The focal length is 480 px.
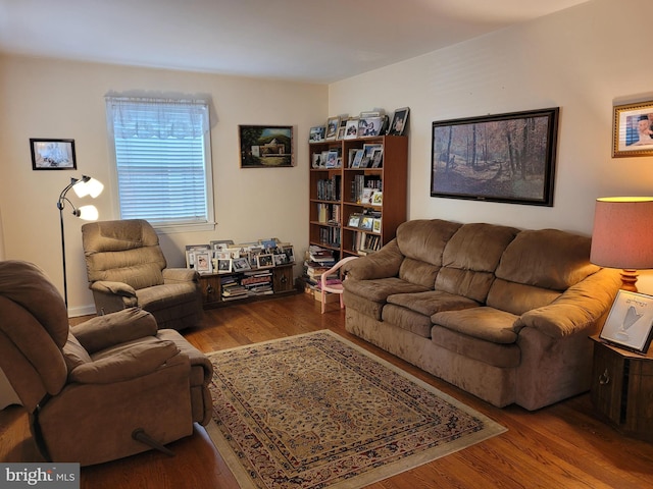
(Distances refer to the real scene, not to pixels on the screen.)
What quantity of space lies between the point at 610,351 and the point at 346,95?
161 inches

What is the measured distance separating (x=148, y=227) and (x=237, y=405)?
254cm

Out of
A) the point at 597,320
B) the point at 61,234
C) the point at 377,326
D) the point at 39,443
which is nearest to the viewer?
the point at 39,443

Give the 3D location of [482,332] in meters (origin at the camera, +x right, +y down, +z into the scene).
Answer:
(0.97, 0.55, 2.96)

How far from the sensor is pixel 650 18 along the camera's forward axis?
9.39 feet

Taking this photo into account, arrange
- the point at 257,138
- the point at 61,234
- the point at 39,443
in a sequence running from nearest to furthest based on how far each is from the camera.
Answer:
the point at 39,443 < the point at 61,234 < the point at 257,138

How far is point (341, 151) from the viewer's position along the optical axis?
5434mm

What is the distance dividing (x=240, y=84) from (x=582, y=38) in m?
3.54

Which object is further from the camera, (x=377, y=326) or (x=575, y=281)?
(x=377, y=326)

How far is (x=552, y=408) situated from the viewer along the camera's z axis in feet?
9.73

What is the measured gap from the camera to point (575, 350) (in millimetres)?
2996

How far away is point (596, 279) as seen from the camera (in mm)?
3082

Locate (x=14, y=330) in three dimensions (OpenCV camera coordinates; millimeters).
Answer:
(-1319, 365, 2020)

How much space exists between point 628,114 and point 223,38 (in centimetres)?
297

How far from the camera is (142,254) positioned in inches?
186

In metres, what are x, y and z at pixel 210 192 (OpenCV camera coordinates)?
(-1.32, -0.60, 5.44)

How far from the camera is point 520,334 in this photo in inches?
113

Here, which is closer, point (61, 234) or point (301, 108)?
point (61, 234)

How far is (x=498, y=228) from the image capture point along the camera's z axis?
3.77 meters

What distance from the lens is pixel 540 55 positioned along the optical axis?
352 cm

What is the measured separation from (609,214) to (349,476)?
2.06 m

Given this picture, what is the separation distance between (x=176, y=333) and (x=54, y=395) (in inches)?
37.6

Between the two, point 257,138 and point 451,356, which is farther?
point 257,138
